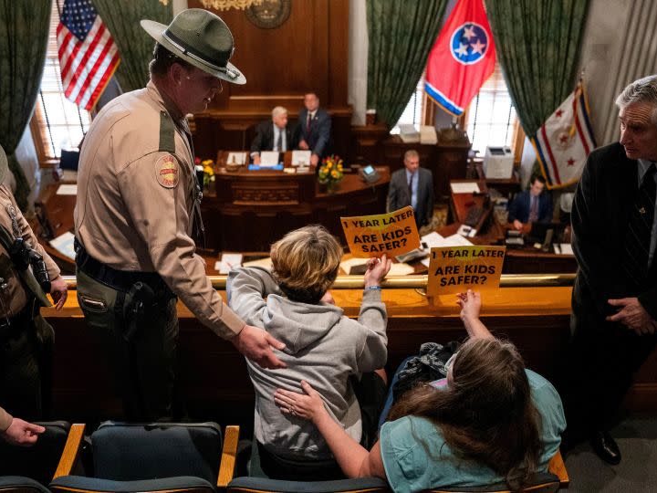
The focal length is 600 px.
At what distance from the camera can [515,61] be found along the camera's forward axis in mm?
7517

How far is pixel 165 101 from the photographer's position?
187 cm

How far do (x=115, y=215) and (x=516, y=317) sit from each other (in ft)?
5.33

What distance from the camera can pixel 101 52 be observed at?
755cm

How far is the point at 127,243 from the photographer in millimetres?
1886

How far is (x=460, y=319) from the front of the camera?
2.46 m

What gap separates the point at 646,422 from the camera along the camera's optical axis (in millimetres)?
2771

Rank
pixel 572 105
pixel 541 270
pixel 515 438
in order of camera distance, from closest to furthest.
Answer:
pixel 515 438 → pixel 541 270 → pixel 572 105

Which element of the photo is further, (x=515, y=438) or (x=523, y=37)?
(x=523, y=37)

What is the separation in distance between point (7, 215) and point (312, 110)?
5.64 m

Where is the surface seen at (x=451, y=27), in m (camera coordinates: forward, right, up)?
(7.67, 1.56, 2.78)

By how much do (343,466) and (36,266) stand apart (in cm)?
130

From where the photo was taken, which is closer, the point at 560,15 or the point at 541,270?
the point at 541,270

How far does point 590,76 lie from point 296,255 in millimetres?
6259

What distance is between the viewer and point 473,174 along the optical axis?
8.18 metres

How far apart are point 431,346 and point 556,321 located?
0.59 metres

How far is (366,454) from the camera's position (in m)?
1.81

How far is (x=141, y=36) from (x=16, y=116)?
6.41 feet

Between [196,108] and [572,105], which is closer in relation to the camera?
[196,108]

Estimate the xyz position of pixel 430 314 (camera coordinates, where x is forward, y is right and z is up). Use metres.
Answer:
(2.43, 0.41, -0.27)

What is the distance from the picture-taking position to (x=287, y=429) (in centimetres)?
190

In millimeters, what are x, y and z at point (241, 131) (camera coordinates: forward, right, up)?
(7804, -1147, 1505)

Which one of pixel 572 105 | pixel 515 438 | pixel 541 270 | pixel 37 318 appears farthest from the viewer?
pixel 572 105
